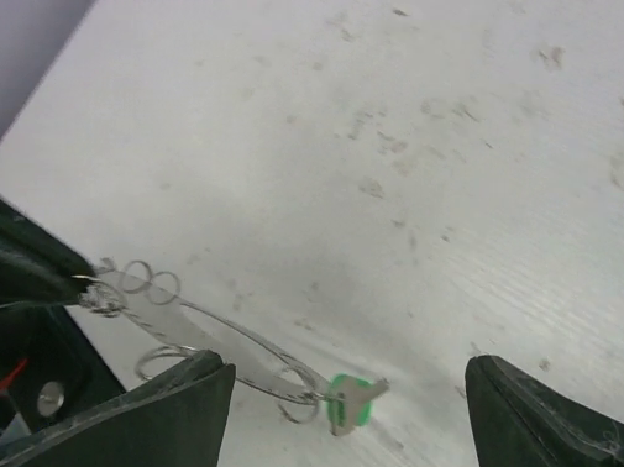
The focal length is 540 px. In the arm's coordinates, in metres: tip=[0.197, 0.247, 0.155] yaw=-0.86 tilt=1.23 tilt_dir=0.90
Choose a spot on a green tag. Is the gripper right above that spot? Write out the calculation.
Green tag: at (336, 410)
Spot straight below the gripper: (485, 411)
Gap right in the picture ≈ -0.086 m
Gap up in the picture ≈ 0.003 m
Picture right, in the arm's axes = (cos(yaw), sin(yaw)) = (cos(-0.86), sin(-0.86)) = (0.652, -0.758)
Picture up, in the arm's axes = (-sin(yaw), cos(yaw)) = (0.758, 0.652)
Move = gap right × picture right + gap up × picture up = -0.086 × (0.652, -0.758) + 0.003 × (0.758, 0.652) = (-0.054, 0.067) m
Goal = tip + move = (0.197, 0.247) + (-0.054, 0.067) = (0.143, 0.314) m
Length of the move = √((-0.054)² + 0.067²) = 0.086 m
Lined up (within 0.02 m)? 0.086 ≥ 0.02, so no
